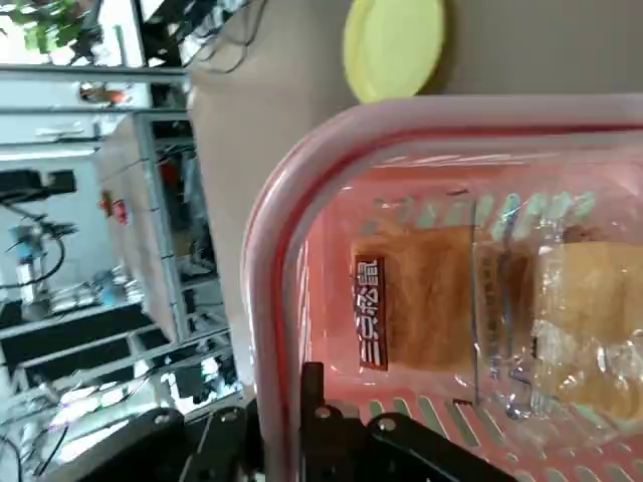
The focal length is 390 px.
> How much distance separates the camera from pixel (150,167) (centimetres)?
196.8 centimetres
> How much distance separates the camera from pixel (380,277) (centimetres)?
26.4 centimetres
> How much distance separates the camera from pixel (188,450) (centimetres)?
9.6 centimetres
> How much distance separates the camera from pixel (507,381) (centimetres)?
26.8 centimetres
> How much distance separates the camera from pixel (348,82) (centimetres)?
64.7 centimetres
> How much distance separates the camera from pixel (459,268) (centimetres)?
26.1 centimetres
